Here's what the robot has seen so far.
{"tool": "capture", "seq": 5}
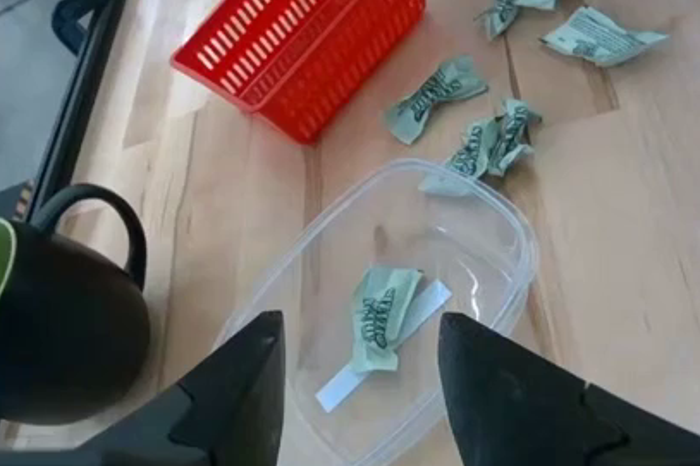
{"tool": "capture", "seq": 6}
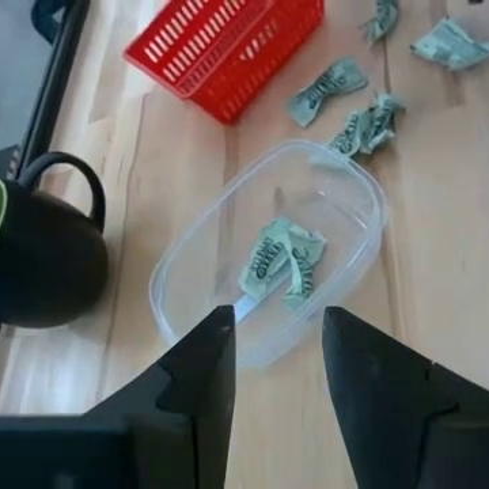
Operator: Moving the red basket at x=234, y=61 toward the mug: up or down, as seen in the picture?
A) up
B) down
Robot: B
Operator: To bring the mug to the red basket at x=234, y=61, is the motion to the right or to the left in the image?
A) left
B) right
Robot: B
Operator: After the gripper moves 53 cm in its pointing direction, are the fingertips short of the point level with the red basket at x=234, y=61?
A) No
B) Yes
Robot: A
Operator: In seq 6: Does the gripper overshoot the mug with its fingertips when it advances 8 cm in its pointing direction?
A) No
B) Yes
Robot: A
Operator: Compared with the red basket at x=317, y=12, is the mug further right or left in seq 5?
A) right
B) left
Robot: B
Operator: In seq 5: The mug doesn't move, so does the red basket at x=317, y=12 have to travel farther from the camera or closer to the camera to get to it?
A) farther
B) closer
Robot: B
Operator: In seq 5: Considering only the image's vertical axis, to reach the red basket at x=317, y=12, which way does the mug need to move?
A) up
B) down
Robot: A
